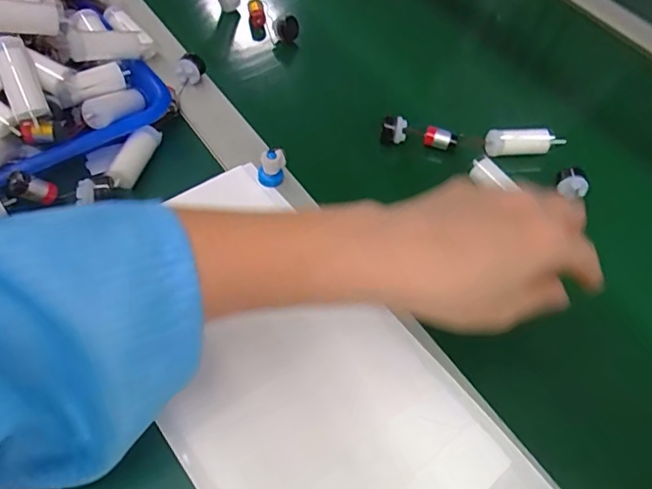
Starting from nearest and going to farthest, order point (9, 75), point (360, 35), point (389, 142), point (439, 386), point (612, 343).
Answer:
point (439, 386)
point (9, 75)
point (389, 142)
point (612, 343)
point (360, 35)

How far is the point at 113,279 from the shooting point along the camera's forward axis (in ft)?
0.730

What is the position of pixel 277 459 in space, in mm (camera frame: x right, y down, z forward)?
(-26, 114, 287)

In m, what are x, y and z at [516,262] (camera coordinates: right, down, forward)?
(0.088, 0.008, 0.251)

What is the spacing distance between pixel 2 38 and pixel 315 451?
31.1 centimetres

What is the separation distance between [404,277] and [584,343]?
0.354 m

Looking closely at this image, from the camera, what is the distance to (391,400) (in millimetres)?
301

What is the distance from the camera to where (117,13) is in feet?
1.509

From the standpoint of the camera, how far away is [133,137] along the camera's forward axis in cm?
38.5

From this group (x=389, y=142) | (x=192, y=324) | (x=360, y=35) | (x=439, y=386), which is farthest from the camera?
(x=360, y=35)

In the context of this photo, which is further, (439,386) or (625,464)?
(625,464)

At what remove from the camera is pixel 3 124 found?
0.352m

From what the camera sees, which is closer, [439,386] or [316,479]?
[316,479]

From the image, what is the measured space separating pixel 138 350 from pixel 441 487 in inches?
6.83

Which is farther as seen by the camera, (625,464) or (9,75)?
(625,464)

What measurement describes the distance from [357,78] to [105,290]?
66.9 cm

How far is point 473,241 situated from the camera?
248 mm

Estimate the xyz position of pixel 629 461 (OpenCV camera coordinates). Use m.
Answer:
(0.267, 0.191, 0.477)

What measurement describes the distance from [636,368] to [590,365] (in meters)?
0.039

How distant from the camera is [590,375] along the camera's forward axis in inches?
20.19

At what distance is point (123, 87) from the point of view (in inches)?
16.03

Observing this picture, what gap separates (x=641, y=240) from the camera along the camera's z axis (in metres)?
0.512

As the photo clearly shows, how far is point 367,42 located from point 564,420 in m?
0.554
